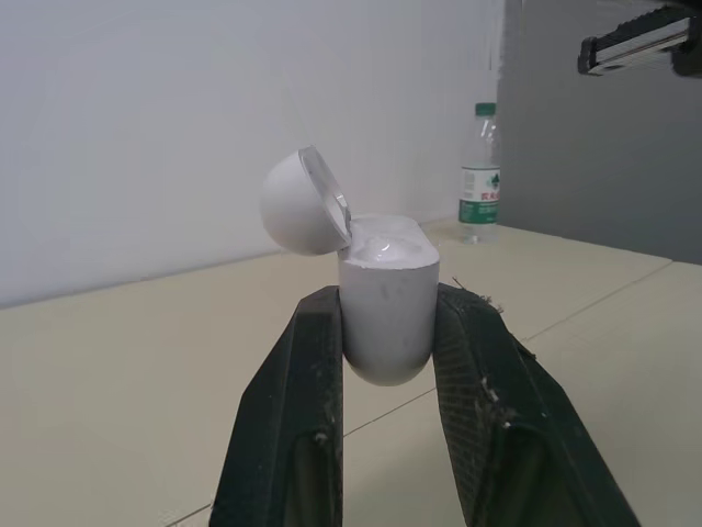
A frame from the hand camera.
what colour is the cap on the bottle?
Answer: green
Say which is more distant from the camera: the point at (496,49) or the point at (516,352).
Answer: point at (496,49)
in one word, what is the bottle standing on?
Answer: table
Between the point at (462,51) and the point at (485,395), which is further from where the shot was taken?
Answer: point at (462,51)
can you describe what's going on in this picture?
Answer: a dark gripper is holding a small white rounded case with its lid flipped open. behind it there's a plastic bottle standing near the corner by the wall, and part of another dark device pokes in at the top right.
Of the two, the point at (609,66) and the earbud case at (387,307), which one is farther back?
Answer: point at (609,66)
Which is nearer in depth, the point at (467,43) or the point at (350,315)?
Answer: point at (350,315)
